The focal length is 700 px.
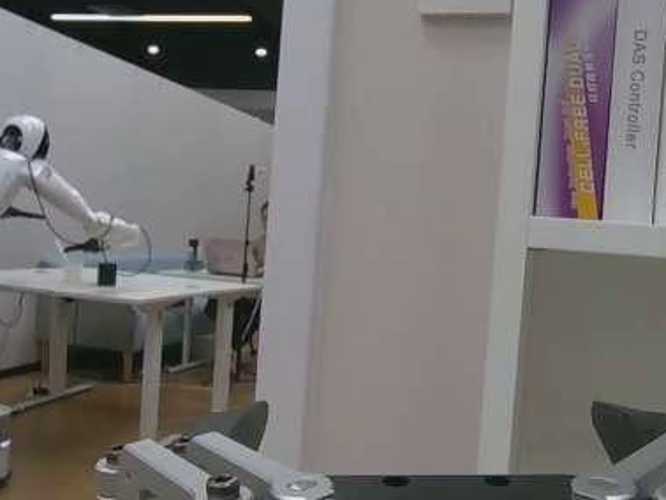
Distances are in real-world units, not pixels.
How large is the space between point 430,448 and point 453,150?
27.9 centimetres

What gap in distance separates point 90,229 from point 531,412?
2.41m

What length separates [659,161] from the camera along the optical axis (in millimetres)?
406

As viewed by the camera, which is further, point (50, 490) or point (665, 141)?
point (50, 490)

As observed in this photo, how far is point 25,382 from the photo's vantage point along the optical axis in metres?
3.98

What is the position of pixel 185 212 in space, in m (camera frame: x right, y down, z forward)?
(-1.106, -0.286, 5.345)

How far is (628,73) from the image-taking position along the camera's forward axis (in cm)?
41.5

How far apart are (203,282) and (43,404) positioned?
1017 millimetres

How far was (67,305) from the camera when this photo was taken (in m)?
3.77

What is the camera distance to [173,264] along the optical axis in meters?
4.38

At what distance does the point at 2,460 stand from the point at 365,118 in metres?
2.44

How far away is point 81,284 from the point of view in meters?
3.08

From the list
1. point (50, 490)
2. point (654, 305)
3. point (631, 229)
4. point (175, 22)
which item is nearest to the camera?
point (631, 229)

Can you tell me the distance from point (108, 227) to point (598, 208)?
2.56 m

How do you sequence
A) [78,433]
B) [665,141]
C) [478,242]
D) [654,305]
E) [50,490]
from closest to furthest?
[665,141] → [654,305] → [478,242] → [50,490] → [78,433]

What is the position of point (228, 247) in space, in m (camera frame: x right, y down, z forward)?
(-0.644, -0.016, 4.354)

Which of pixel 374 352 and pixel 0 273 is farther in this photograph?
pixel 0 273

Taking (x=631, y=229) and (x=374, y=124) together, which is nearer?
(x=631, y=229)

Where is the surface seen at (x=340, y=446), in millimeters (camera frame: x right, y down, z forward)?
(8, 191, 670)

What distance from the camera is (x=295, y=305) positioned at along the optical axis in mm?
670

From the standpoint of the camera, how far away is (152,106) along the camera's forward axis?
5.04 metres

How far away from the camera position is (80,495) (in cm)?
255.8

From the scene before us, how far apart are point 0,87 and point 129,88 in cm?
101.1
